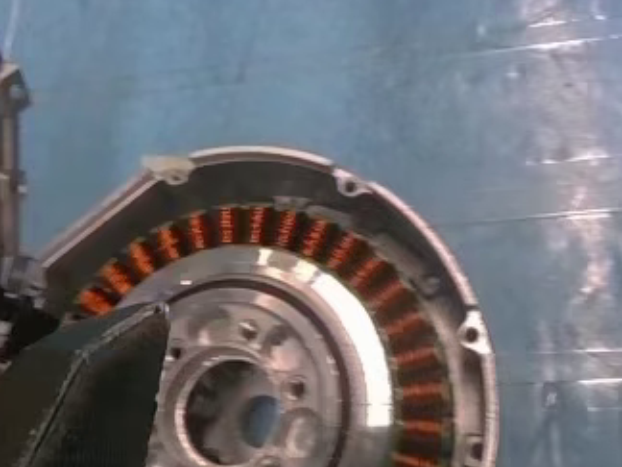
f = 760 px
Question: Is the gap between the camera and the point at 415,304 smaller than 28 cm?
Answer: Yes

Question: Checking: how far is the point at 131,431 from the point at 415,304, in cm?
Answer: 5.6 cm

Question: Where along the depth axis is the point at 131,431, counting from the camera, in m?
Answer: 0.090 m

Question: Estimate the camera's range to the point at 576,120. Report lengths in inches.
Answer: 6.4 in

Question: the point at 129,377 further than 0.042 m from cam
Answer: Yes

